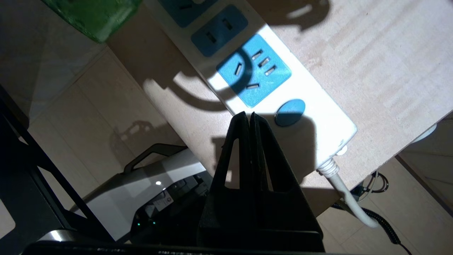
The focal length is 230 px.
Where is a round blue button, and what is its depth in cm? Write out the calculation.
Position in the image: (290, 107)
Opposite edges: (275, 121), (305, 104)
Size in pixels = √((305 - 275)² + (121 - 104)²) = 34 px
Actual size ≈ 2.0 cm
Depth = focal length · actual size / size in pixels = 230 · 2.0 / 34 = 13.5 cm
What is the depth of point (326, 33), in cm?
16.0
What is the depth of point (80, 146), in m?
1.087
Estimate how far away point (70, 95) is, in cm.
111.8
